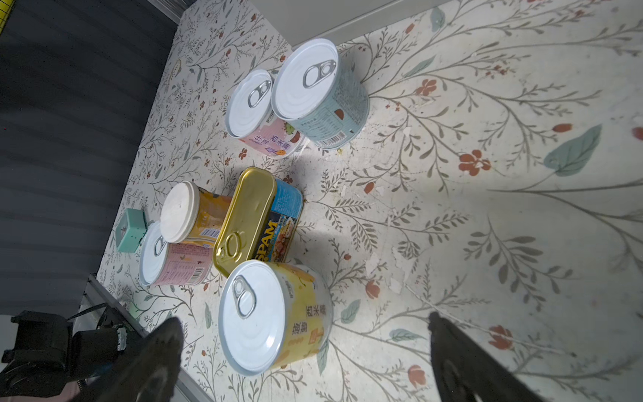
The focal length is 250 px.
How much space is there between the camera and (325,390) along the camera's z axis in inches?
8.20

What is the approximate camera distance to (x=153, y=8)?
666mm

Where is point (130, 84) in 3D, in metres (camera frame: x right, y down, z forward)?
(-0.518, -0.295, 0.637)

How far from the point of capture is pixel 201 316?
1.047 ft

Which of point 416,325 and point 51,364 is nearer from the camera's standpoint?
point 416,325

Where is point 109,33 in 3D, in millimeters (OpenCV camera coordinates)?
(-542, -401, 593)

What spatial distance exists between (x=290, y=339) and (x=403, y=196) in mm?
132

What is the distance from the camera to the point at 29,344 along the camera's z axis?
29.6 centimetres

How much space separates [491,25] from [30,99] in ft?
2.690

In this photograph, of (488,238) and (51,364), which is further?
(51,364)

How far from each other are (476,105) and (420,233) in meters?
0.100

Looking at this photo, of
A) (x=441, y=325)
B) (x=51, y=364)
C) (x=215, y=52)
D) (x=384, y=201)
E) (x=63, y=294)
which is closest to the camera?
(x=441, y=325)

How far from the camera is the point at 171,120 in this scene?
1.749 ft

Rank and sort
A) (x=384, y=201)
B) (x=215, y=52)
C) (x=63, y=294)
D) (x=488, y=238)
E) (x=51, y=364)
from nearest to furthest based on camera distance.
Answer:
(x=488, y=238)
(x=384, y=201)
(x=51, y=364)
(x=215, y=52)
(x=63, y=294)

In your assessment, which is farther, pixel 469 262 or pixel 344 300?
pixel 344 300

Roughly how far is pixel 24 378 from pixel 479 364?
0.479m

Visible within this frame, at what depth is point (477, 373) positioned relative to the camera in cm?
7.3

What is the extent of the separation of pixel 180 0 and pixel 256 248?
0.832 metres

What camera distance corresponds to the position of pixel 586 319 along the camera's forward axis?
14.1cm

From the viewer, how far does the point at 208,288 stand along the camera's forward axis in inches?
12.78

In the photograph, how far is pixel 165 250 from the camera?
28.4 cm

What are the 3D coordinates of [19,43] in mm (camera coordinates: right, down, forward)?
(-631, -309, 474)

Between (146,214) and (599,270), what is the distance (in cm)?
60.8
